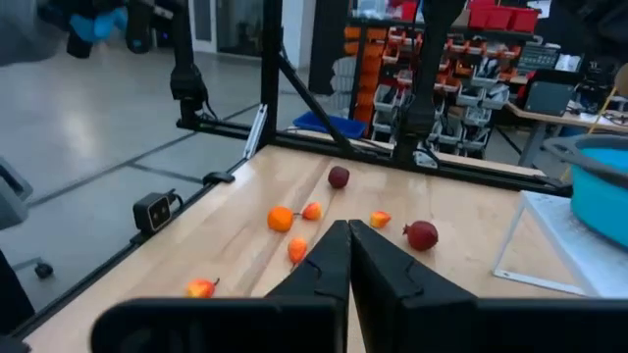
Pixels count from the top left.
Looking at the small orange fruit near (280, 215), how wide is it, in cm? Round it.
~4 cm.
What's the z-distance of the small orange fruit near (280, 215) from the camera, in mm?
~517 mm.
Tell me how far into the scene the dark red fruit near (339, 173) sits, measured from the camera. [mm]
~659 mm.
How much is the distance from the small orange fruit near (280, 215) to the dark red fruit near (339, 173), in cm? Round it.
~19 cm.
